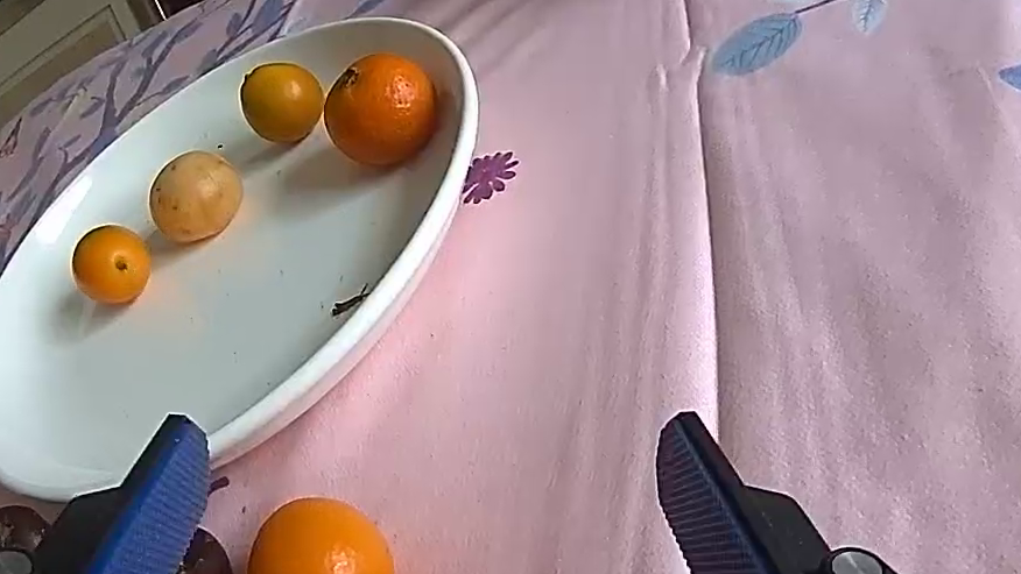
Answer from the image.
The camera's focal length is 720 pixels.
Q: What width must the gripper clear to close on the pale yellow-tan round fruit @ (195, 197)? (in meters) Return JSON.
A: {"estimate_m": 0.042}
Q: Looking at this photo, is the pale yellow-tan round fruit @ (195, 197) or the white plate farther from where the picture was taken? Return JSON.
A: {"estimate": "pale yellow-tan round fruit"}
